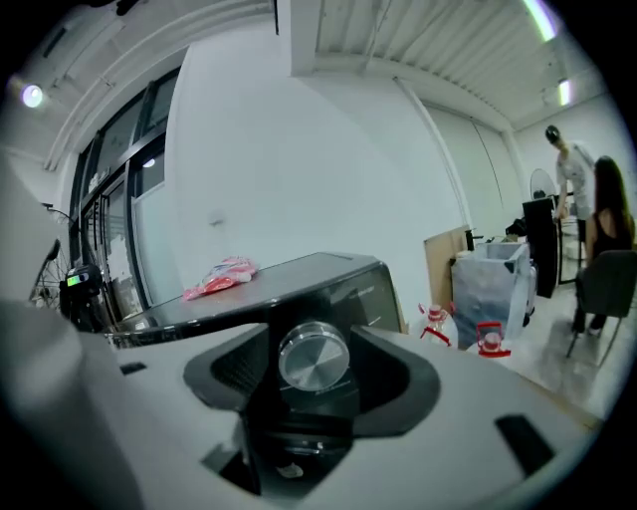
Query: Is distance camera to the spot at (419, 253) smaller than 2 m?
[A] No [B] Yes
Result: [B]
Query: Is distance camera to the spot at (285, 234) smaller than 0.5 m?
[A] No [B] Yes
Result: [A]
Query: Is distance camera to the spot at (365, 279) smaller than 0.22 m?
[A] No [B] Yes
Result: [B]
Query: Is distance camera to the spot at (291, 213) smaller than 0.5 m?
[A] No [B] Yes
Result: [A]
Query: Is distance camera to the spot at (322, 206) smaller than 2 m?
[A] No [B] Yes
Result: [B]
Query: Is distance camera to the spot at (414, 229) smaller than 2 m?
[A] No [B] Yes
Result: [B]
